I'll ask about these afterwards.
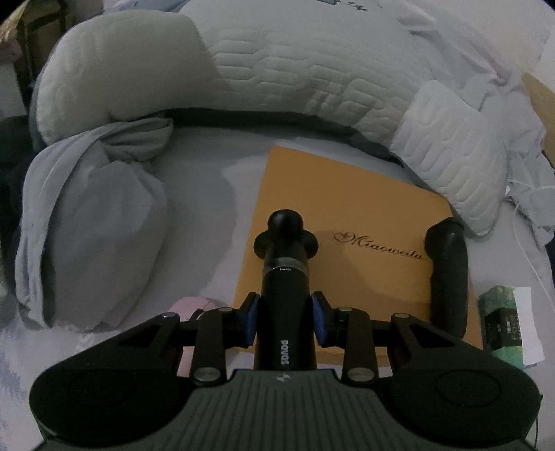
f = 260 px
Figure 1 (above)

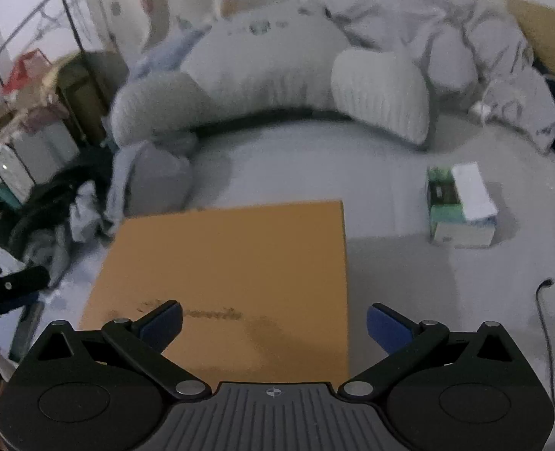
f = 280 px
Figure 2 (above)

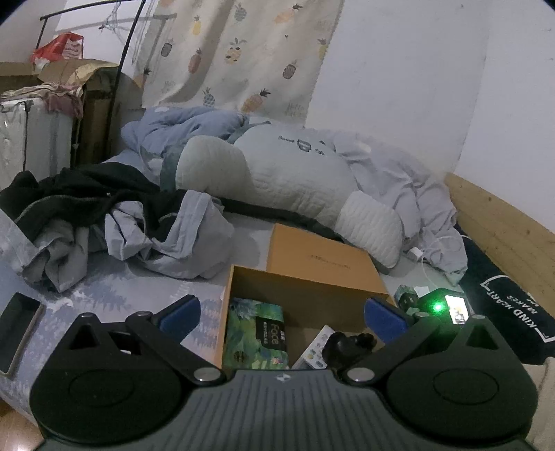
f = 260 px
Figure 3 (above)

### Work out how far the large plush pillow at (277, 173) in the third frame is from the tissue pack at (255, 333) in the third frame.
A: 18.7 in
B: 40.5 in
A

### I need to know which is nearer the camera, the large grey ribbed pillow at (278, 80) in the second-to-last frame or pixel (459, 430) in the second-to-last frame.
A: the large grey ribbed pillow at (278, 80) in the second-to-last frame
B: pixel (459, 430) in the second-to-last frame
B

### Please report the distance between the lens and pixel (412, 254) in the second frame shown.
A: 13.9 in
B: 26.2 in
A

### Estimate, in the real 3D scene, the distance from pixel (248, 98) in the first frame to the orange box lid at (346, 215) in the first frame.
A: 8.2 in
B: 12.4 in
A

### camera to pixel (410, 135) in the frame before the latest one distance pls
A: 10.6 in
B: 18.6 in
B

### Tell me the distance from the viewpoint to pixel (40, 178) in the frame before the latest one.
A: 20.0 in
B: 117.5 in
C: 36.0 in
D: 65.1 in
C

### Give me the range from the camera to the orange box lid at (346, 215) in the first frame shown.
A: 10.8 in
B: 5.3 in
A

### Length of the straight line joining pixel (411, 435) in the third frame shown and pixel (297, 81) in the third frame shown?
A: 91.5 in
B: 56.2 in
B

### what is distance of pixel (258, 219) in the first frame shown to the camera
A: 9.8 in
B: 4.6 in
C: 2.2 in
A

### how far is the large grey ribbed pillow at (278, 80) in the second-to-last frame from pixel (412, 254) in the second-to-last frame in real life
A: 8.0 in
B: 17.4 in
B

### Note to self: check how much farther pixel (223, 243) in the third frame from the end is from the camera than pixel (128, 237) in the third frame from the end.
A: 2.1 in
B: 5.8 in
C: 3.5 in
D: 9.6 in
C

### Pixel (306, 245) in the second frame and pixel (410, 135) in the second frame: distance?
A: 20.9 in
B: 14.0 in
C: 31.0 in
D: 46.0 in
B

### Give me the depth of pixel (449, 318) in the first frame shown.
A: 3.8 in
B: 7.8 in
B

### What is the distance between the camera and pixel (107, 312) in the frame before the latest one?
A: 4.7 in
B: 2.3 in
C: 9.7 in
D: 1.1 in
C

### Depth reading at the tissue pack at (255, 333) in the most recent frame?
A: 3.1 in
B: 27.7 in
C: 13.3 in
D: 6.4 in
C

